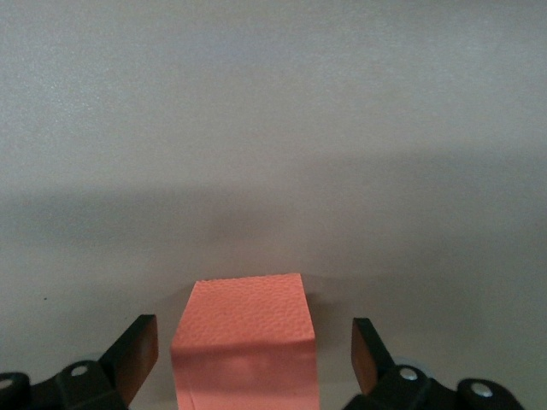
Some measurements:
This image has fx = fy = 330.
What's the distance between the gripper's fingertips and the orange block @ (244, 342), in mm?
About 36 mm
